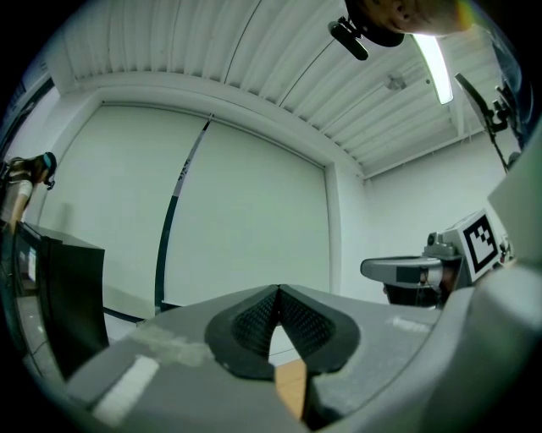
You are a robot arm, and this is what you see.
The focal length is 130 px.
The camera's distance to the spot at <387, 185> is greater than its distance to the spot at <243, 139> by 0.48 meters.
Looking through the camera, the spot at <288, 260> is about 1.25 meters away.
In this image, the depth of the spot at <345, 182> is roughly 1.75 meters.
